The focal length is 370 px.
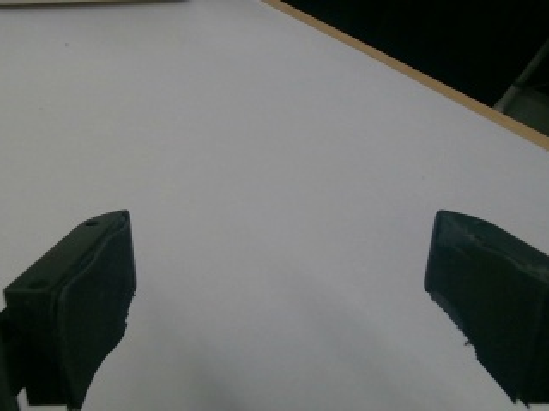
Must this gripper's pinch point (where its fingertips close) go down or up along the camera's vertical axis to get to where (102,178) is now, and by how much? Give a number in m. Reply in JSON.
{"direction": "up", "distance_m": 0.021}

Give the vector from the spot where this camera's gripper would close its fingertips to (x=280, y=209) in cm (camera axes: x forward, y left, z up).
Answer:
(10.2, -0.2, 0.4)

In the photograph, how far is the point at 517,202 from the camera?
28.3 centimetres

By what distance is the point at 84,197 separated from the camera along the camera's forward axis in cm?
18.3

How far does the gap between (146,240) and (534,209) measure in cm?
27.1

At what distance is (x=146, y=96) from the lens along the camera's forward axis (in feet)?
0.863

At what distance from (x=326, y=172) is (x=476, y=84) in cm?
154.6

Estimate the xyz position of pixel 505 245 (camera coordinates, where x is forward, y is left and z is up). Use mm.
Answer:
(79, -47, -8)

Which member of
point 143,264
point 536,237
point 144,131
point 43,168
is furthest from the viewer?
point 536,237

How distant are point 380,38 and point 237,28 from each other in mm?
1219

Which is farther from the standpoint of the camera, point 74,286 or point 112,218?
point 112,218

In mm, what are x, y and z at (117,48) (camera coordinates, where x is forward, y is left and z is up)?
(305, 132, 132)

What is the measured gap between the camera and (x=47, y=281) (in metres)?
0.061

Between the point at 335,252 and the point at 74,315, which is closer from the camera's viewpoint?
the point at 74,315

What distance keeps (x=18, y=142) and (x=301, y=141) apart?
17.9 cm

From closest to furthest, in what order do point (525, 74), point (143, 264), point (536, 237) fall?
1. point (143, 264)
2. point (536, 237)
3. point (525, 74)

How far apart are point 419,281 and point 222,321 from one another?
0.109 m

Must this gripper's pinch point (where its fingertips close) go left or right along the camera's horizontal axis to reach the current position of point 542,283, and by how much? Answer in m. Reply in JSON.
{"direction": "right", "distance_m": 0.045}

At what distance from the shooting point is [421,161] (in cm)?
29.2

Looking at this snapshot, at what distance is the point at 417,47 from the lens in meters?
1.512

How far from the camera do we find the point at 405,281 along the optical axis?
0.655 feet

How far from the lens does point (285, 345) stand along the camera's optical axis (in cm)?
15.6

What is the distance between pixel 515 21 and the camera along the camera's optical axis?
1353 millimetres

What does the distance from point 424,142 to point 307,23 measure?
270 millimetres

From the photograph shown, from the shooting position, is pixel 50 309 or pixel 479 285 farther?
pixel 479 285

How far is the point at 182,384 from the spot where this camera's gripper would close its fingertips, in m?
0.072

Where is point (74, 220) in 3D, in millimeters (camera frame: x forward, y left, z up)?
(172, 96, -7)
